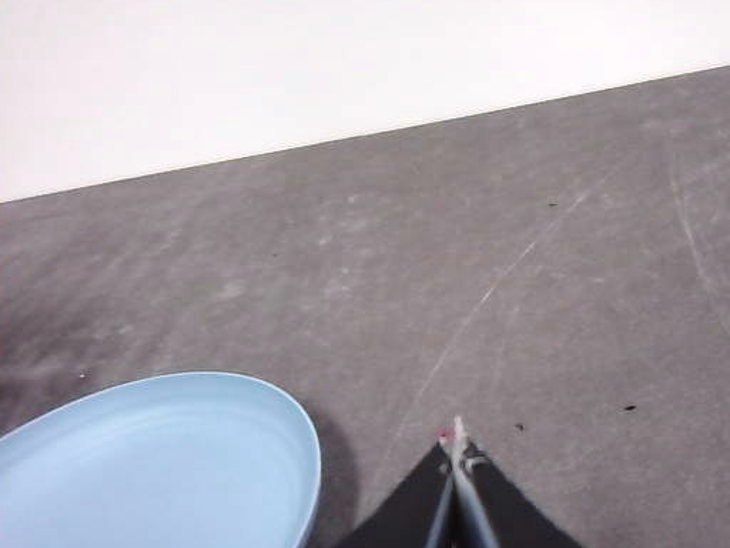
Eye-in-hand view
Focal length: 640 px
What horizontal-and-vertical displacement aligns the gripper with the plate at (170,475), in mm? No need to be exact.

Left: 139 mm and down: 107 mm.

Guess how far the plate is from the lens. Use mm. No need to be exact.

About 314 mm.

